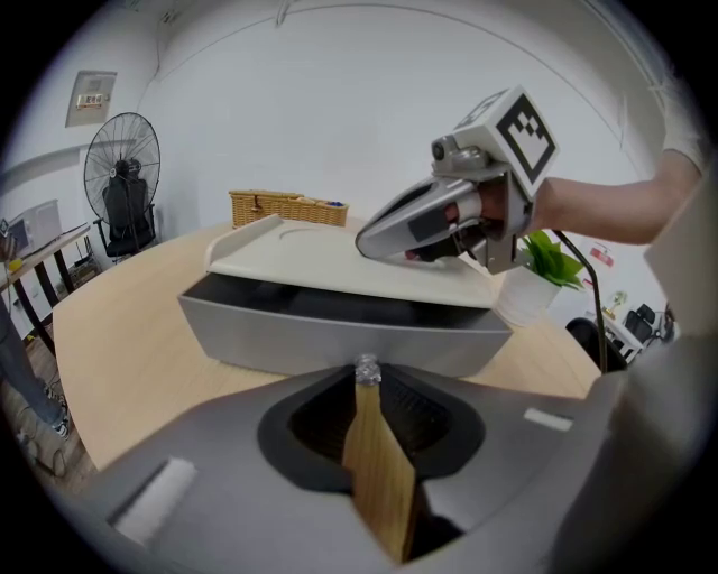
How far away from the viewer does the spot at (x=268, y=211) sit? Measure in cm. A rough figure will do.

around 36 centimetres

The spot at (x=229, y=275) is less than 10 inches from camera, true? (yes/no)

yes

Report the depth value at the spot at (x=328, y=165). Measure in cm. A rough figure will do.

around 74 centimetres

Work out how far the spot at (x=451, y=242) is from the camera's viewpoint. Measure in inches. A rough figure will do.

around 7 inches

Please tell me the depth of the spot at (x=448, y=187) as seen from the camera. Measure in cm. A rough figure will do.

around 11 centimetres

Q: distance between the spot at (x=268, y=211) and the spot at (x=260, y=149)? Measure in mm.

around 784 millimetres

